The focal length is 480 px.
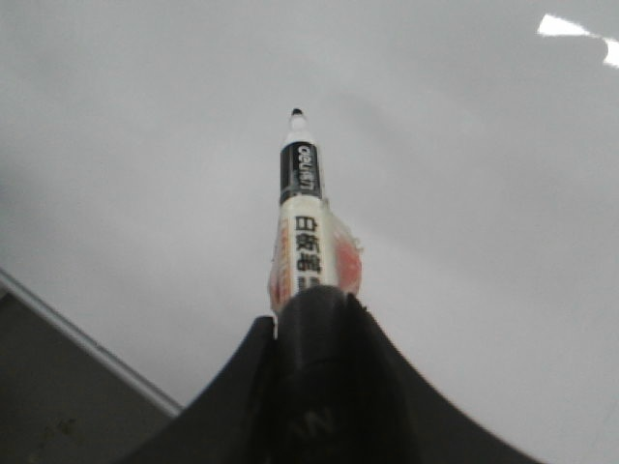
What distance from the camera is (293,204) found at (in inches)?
5.07

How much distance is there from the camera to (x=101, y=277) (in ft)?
1.39

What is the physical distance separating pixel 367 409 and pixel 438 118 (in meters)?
0.21

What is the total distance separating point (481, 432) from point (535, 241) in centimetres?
20.8

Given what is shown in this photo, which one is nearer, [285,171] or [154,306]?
[285,171]

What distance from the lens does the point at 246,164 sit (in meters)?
0.32

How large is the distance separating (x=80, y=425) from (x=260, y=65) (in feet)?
3.57

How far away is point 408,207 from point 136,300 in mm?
256

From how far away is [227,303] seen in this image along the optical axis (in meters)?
0.37

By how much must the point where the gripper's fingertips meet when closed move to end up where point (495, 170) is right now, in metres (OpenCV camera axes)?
(0.096, -0.058, 0.133)

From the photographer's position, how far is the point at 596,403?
26.3cm

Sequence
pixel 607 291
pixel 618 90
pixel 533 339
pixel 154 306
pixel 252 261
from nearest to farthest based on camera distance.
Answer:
pixel 618 90 → pixel 607 291 → pixel 533 339 → pixel 252 261 → pixel 154 306

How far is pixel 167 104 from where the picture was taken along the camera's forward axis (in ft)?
1.10

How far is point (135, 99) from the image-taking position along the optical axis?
346 millimetres

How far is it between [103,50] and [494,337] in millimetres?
325

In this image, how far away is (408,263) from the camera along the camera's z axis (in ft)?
0.94

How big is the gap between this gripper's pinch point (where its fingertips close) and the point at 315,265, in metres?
0.02

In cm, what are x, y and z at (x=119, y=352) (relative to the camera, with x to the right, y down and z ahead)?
(-17.3, 12.1, 44.3)

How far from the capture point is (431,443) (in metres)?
0.06

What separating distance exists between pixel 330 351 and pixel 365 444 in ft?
0.10

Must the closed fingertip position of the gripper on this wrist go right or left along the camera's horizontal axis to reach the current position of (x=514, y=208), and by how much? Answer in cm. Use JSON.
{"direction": "right", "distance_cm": 10.6}

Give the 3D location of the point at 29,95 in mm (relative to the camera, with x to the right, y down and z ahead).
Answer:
(-226, -103, 392)

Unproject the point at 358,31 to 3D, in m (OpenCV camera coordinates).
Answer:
(0.028, -0.103, 0.259)

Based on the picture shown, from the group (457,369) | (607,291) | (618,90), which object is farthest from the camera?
(457,369)

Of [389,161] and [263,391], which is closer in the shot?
[263,391]

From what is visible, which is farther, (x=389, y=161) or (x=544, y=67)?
(x=389, y=161)

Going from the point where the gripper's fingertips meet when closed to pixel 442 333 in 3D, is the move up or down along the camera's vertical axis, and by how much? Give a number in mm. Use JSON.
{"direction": "down", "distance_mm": 37}
